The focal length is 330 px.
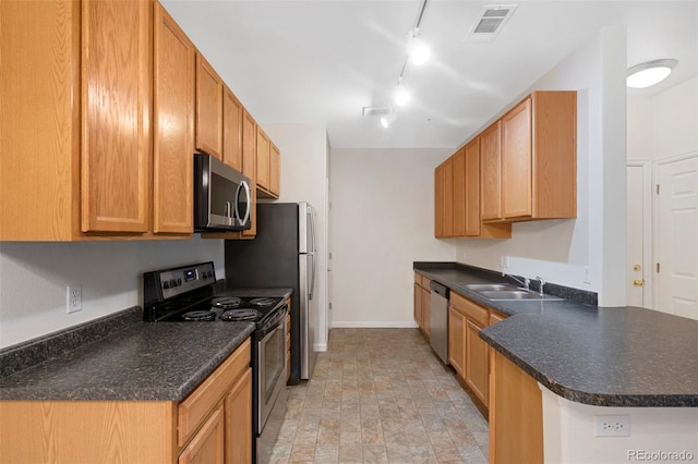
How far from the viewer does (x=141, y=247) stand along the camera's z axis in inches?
75.0

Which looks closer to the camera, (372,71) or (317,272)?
(372,71)

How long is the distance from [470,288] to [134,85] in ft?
9.71

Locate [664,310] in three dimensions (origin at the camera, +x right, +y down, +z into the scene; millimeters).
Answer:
(3042, 762, 3150)

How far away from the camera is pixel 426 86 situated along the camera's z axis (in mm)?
2975

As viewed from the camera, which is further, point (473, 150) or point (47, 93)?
point (473, 150)

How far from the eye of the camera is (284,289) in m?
3.05

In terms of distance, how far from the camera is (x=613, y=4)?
189cm

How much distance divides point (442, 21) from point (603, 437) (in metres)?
2.22

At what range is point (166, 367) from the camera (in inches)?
47.1

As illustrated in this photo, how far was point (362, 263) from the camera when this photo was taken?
5.07m

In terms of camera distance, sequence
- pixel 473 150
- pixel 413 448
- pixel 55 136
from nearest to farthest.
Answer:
pixel 55 136, pixel 413 448, pixel 473 150

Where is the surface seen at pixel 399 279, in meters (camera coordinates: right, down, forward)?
(0.79, 0.74, 5.07)

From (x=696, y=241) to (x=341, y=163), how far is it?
4.04m

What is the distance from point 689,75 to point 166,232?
417 centimetres

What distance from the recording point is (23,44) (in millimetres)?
1032

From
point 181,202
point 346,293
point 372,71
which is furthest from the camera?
point 346,293

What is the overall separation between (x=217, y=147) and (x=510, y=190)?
2204 millimetres

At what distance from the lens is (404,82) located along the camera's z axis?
2.84m

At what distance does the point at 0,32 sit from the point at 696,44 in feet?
12.5

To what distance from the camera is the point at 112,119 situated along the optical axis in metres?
1.16

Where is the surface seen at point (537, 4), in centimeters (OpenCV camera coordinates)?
(109, -132, 190)
